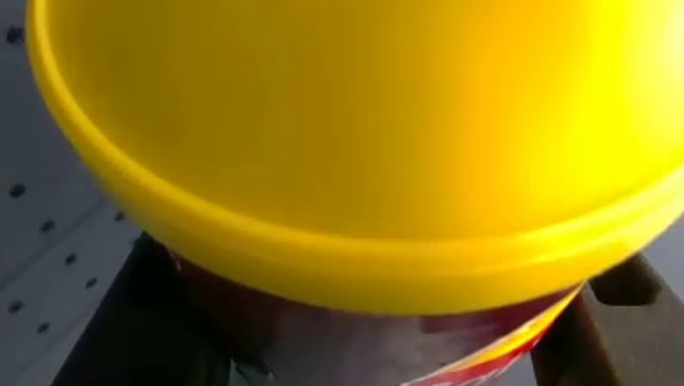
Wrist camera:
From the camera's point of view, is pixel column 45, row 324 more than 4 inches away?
Yes.
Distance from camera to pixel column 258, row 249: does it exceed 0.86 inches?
Yes.
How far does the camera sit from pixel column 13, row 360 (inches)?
9.7
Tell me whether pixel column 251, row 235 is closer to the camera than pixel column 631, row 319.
Yes.
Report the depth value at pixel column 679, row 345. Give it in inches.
3.0
